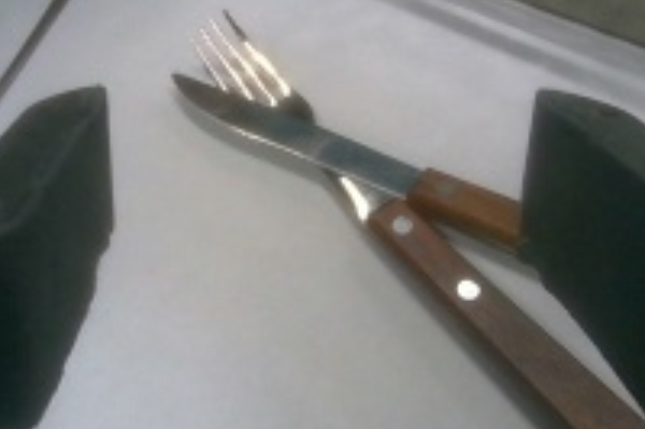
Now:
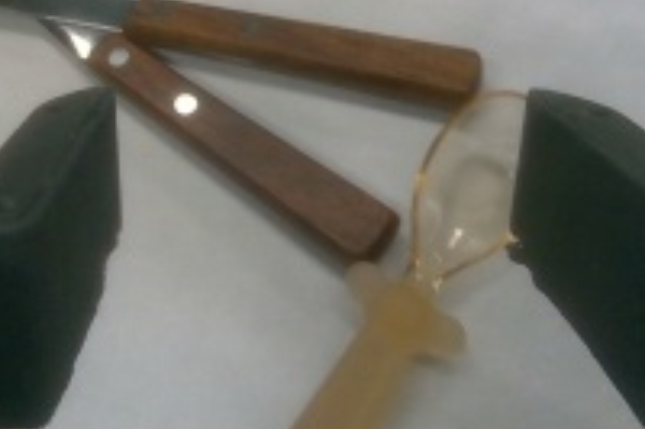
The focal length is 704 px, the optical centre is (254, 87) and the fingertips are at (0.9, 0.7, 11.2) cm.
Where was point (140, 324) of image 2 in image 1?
out of view
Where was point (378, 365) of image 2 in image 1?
out of view
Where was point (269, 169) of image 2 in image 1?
[555, 382]
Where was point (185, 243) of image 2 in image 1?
out of view
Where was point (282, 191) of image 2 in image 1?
[569, 411]
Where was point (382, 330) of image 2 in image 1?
out of view
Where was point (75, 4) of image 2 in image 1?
[361, 162]
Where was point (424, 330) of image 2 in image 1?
out of view
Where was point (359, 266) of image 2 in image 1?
out of view
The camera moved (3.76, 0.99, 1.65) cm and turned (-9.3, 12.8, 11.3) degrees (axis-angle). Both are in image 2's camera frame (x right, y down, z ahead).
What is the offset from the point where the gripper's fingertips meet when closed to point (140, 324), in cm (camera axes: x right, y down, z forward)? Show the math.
Same point in image 1: out of view, so can't triangulate
Estimated depth ≈ 16.4 cm
Right of the camera = (x − centre x) × depth ÷ focal length = (140 − 254) × 16.4 ÷ 704 = -2.7 cm
Down from the camera = (y − centre y) × depth ÷ focal length = (324 − 87) × 16.4 ÷ 704 = 5.5 cm
Offset = (right, down, depth) − fingertips = (-2.7, 5.5, 16.4) − (0.9, 0.7, 11.2) = (-3.6, 4.8, 5.2) cm
Would the fingertips close on that exact spot? no
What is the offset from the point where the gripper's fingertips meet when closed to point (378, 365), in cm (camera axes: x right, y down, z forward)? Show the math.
Same point in image 1: out of view, so can't triangulate
Estimated depth ≈ 14.4 cm
Right of the camera = (x − centre x) × depth ÷ focal length = (378 − 254) × 14.4 ÷ 704 = 2.5 cm
Down from the camera = (y − centre y) × depth ÷ focal length = (365 − 87) × 14.4 ÷ 704 = 5.7 cm
Offset = (right, down, depth) − fingertips = (2.5, 5.7, 14.4) − (0.9, 0.7, 11.2) = (1.6, 5.0, 3.2) cm
Would the fingertips close on that exact spot? no
